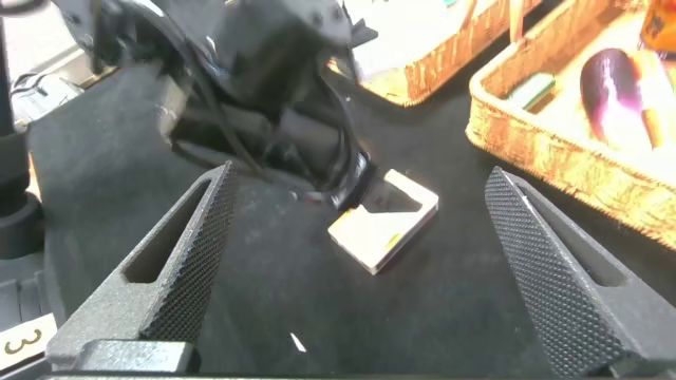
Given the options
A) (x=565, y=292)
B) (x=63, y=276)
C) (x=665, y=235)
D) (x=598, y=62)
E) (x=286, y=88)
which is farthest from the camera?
(x=63, y=276)

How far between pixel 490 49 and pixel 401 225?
12.00 inches

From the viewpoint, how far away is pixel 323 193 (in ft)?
0.852

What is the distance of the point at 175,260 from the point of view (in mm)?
85

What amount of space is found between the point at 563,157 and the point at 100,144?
64.8 cm

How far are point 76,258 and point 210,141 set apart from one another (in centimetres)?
33.9

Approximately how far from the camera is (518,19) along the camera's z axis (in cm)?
33.4

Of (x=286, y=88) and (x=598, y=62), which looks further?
(x=598, y=62)

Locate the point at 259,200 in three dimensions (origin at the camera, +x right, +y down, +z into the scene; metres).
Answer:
(-0.091, 0.007, 0.410)

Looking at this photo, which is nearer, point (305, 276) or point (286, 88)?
point (286, 88)

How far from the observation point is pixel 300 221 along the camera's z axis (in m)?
0.378

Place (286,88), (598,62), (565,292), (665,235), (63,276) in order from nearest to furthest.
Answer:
1. (565,292)
2. (286,88)
3. (665,235)
4. (598,62)
5. (63,276)

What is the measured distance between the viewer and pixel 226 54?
17.1 centimetres

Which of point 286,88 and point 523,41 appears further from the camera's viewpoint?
point 523,41

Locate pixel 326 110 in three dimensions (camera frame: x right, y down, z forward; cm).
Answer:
(-0.6, -6.0, 24.6)

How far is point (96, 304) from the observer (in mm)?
74

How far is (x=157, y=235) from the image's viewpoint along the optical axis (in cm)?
9.1

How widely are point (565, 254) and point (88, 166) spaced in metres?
0.638

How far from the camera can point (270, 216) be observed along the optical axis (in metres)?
0.392

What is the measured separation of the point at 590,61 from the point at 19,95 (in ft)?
7.606

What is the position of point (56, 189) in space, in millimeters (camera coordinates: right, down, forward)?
(-430, -7, 523)

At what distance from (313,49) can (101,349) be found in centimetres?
15.2

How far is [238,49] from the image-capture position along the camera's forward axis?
6.66 inches
